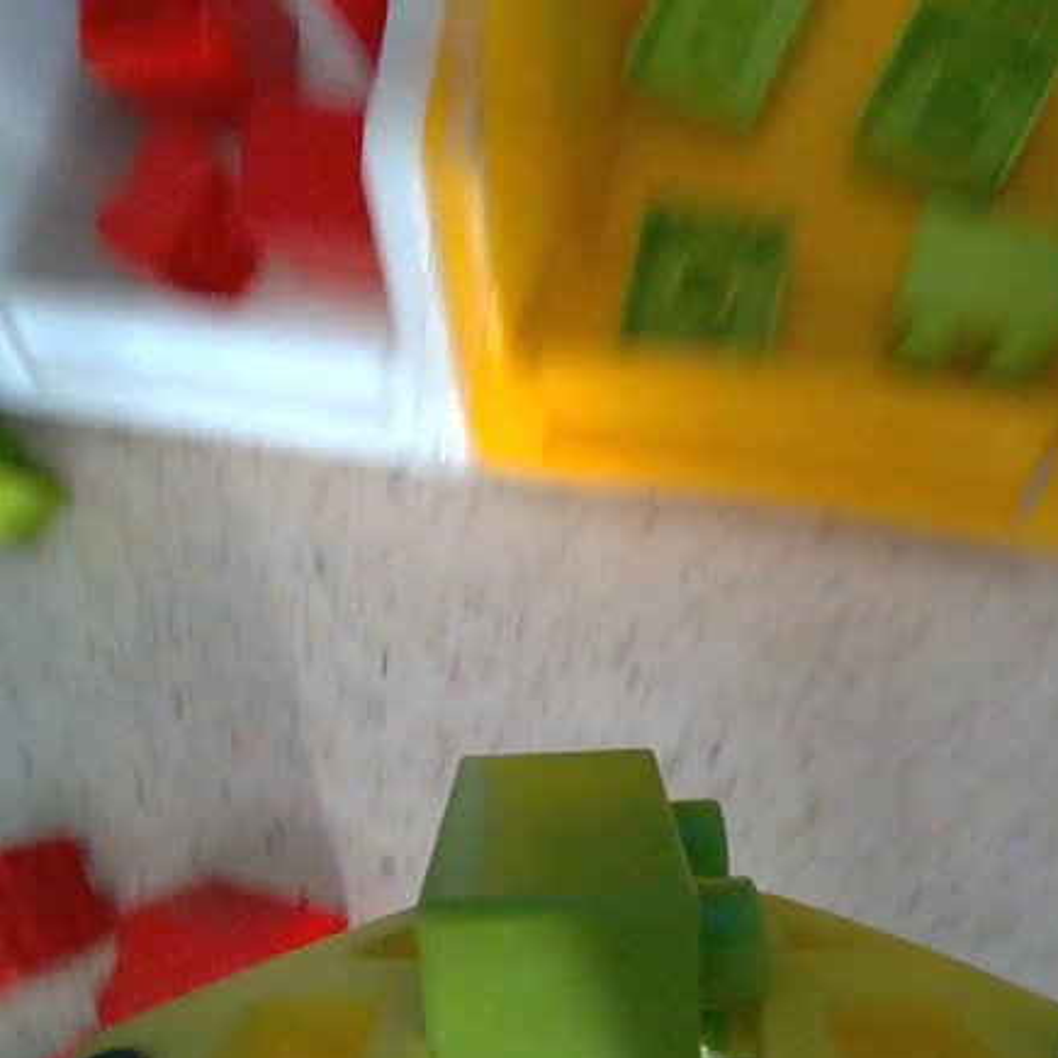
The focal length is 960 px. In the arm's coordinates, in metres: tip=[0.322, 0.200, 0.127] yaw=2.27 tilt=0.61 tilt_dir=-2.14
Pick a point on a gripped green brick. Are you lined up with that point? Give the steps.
Gripped green brick: at (546, 913)
Spot straight below the gripper: (599, 947)
Offset right in the image ~ 0.002 m
Offset up in the image ~ 0.009 m
Image right, in the arm's axes = (cos(yaw), sin(yaw)) = (cos(2.27), sin(2.27)) = (-0.644, 0.765)
Image up, in the arm's axes = (-sin(yaw), cos(yaw)) = (-0.765, -0.644)
Move = offset right * image right + offset up * image up = 0.002 * (-0.644, 0.765) + 0.009 * (-0.765, -0.644) = (-0.008, -0.004) m
Target = tip + move = (0.322, 0.200) + (-0.008, -0.004) = (0.314, 0.196) m
Length of the move = sqrt((-0.008)**2 + (-0.004)**2) = 0.009 m
Lined up (within 0.02 m)? 0.009 < 0.02, so yes
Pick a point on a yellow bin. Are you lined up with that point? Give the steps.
Yellow bin: at (777, 463)
Spot straight below the gripper: (599, 947)
Offset right in the image ~ 0.018 m
Offset up in the image ~ 0.066 m
Image right, in the arm's axes = (cos(yaw), sin(yaw)) = (cos(2.27), sin(2.27)) = (-0.644, 0.765)
Image up, in the arm's axes = (-sin(yaw), cos(yaw)) = (-0.765, -0.644)
Move = offset right * image right + offset up * image up = 0.018 * (-0.644, 0.765) + 0.066 * (-0.765, -0.644) = (-0.062, -0.029) m
Target = tip + move = (0.322, 0.200) + (-0.062, -0.029) = (0.260, 0.171) m
Length of the move = sqrt((-0.062)**2 + (-0.029)**2) = 0.068 m
Lined up (within 0.02 m)? 0.068 >= 0.02, so no
